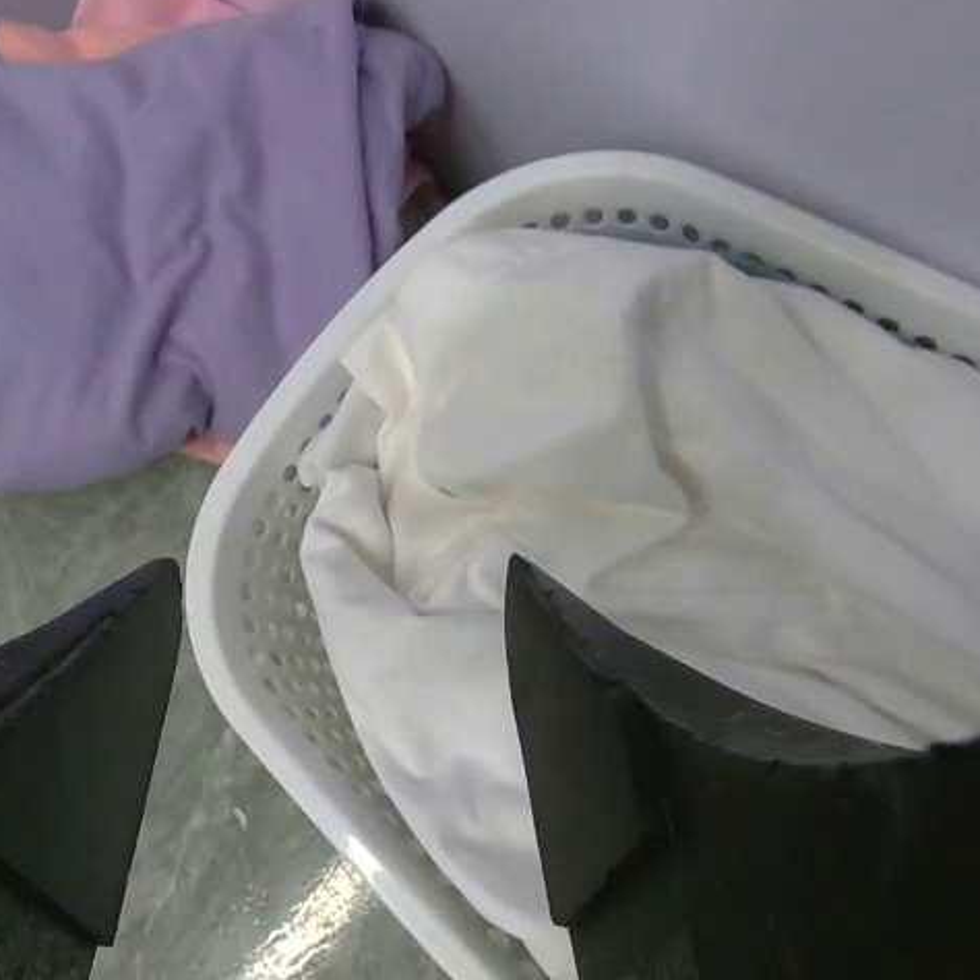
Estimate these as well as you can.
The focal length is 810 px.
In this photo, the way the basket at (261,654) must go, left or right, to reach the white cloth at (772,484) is right.
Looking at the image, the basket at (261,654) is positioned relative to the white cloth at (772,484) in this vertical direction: down.
